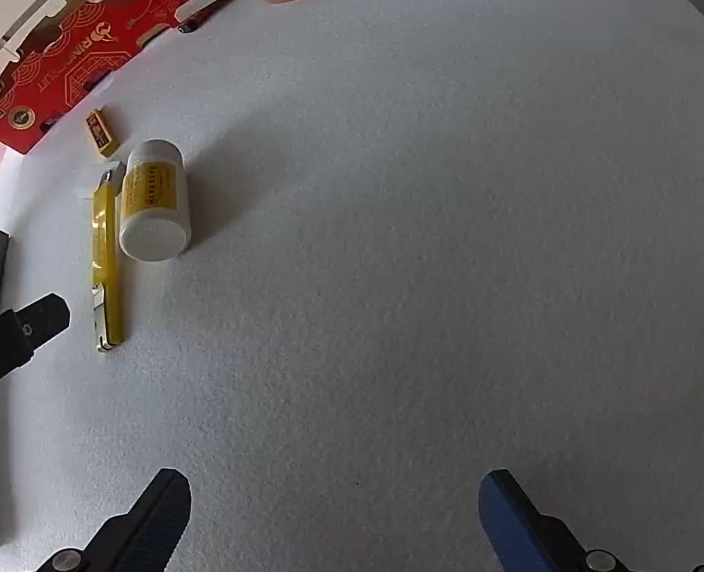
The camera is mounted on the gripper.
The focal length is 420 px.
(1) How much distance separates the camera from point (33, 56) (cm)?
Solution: 28.9
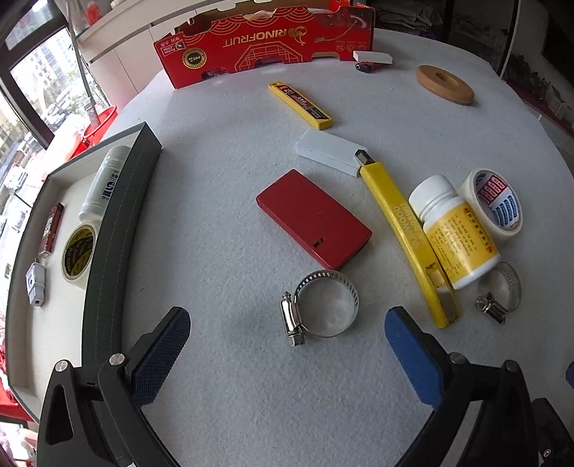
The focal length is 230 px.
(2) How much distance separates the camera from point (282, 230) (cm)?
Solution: 14.3
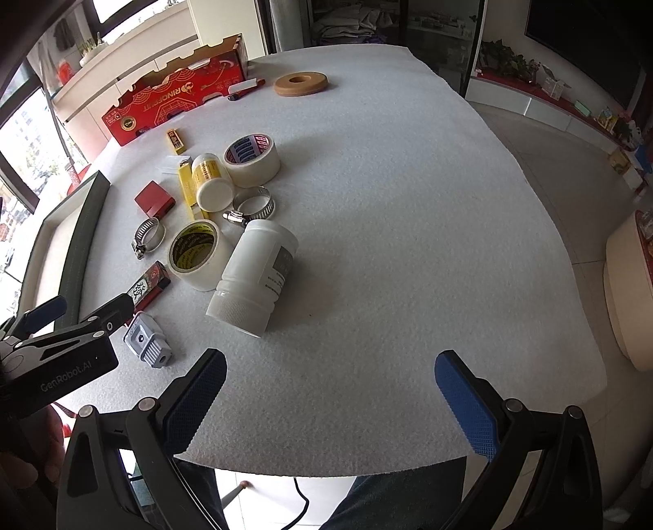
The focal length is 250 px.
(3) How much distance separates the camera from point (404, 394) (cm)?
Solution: 14.1
